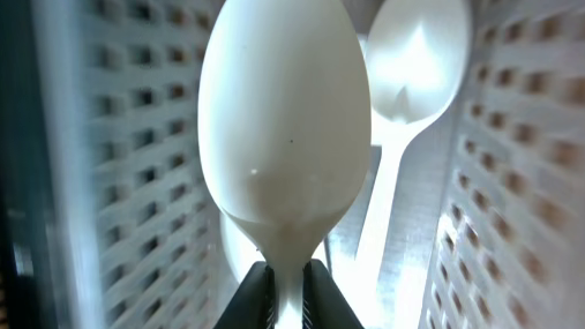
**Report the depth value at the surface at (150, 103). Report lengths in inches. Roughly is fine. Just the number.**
5

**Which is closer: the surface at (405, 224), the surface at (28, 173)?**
surface at (405, 224)

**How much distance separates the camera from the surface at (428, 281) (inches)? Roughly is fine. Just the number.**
7

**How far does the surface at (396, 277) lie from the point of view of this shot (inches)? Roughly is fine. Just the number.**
7

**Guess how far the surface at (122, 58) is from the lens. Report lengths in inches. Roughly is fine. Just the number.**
4

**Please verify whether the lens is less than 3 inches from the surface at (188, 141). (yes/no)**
no

